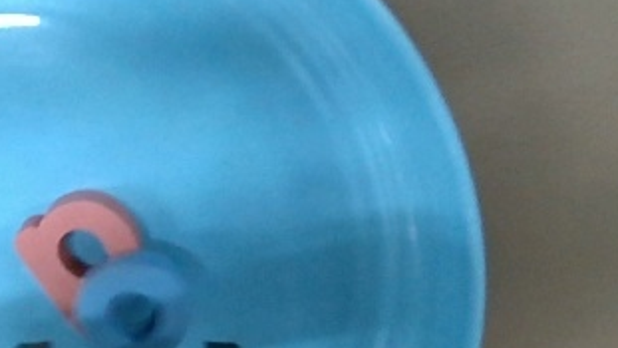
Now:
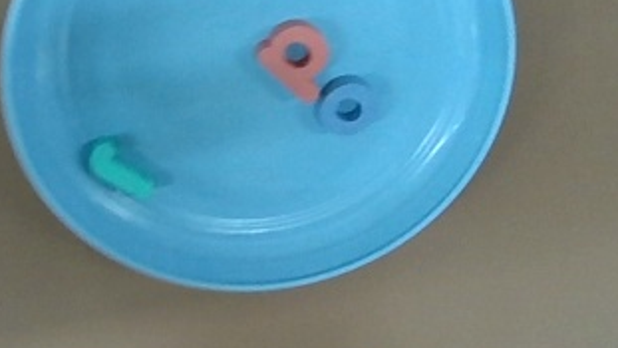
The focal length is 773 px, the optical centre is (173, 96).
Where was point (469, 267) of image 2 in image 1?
out of view
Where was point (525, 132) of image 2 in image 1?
out of view
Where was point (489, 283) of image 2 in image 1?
out of view
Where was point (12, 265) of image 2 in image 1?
out of view
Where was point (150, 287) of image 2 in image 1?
out of view
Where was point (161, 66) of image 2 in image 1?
out of view
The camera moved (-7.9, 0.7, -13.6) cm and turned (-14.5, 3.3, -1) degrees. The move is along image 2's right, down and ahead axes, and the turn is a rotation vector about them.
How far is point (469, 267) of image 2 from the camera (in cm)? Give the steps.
In image 1: out of view, so can't triangulate
Estimated depth: about 37.9 cm
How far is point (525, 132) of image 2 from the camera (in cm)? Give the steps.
In image 1: out of view, so can't triangulate
Estimated depth: about 34.5 cm
